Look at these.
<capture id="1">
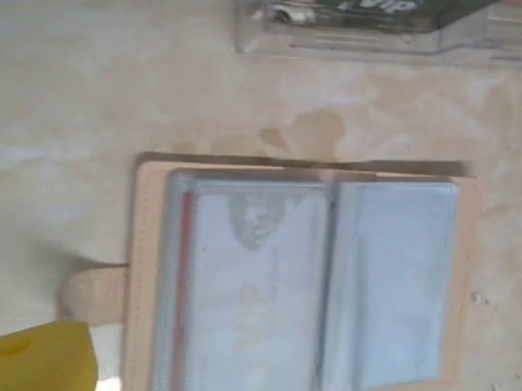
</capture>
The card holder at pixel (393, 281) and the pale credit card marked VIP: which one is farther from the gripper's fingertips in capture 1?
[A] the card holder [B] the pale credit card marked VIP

A

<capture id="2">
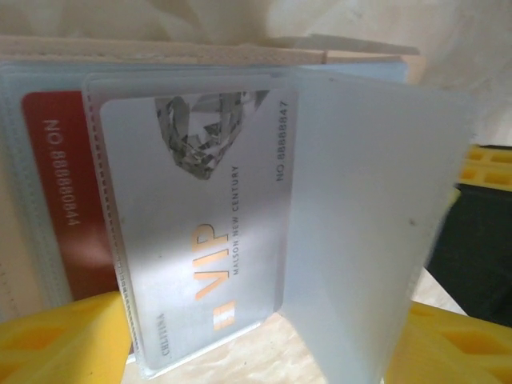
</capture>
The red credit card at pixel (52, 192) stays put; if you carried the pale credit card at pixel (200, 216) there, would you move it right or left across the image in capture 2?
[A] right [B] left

B

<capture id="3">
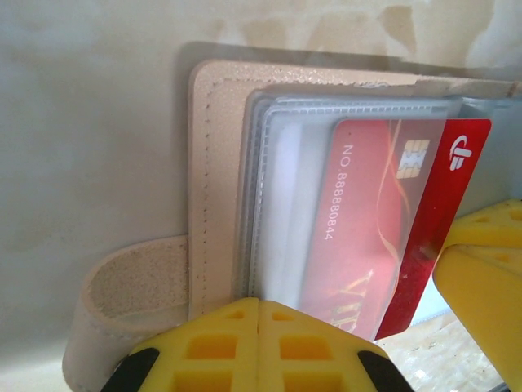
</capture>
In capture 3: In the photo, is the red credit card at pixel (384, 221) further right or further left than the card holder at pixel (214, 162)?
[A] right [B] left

A

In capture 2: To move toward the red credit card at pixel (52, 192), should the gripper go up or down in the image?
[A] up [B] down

A

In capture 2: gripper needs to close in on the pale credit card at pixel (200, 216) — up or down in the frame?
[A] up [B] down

A

